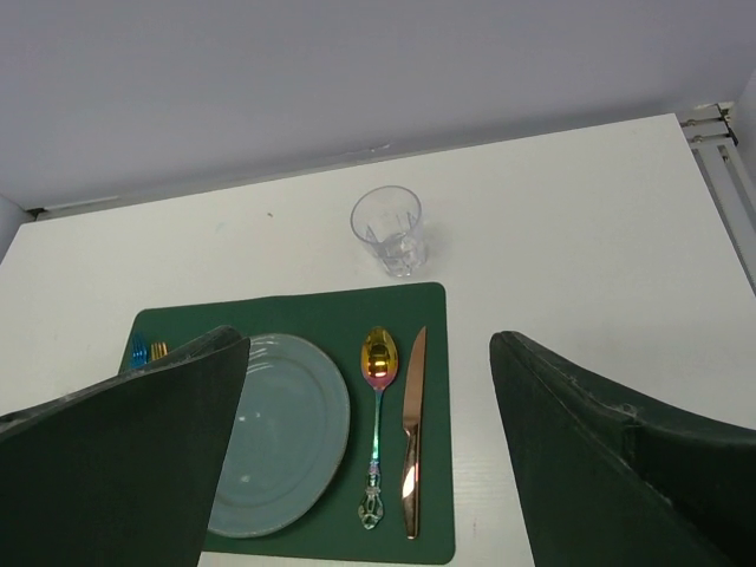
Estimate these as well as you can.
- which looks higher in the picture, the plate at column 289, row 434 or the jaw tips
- the jaw tips
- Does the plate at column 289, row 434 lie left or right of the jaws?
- left
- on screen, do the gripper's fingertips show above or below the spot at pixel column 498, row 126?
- below
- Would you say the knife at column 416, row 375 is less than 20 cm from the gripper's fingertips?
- no
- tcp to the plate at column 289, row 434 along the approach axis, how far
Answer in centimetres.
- ~12 cm
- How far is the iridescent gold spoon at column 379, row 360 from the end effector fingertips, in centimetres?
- ~37 cm
